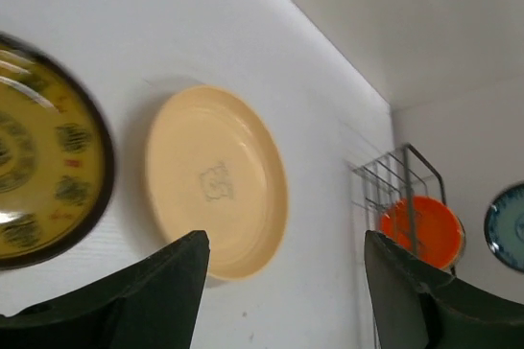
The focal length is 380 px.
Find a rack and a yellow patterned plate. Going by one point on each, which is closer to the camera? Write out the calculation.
Rack: at (407, 179), depth ≈ 61.1 cm
Yellow patterned plate: at (51, 157), depth ≈ 26.0 cm
Comparison: 26.0 < 61.1
Closer to the camera: yellow patterned plate
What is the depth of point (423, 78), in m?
0.851
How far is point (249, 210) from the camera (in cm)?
43.0
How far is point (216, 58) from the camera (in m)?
0.434
